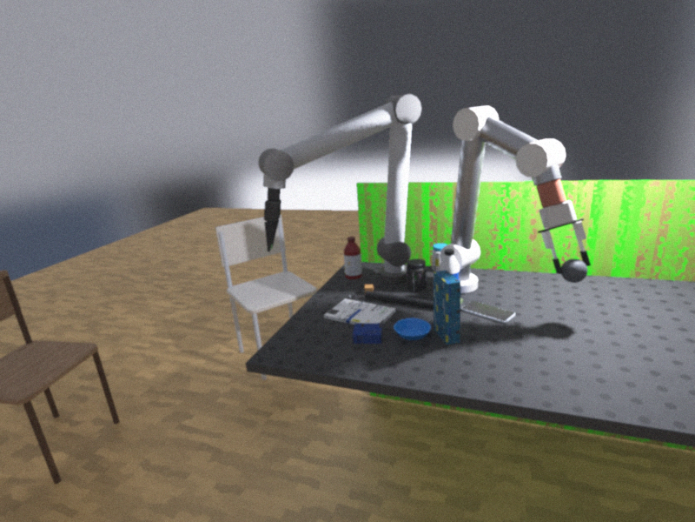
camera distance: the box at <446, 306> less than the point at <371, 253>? yes
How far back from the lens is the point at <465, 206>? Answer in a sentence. It's roughly 138 centimetres from the lens.
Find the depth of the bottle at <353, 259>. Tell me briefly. Depth: 163 centimetres.
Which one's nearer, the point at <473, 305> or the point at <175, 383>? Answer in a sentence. The point at <473, 305> sits closer.
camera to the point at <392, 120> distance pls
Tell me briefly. Estimated at 142 centimetres.
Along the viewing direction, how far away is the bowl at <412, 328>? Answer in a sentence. It's about 126 centimetres away.
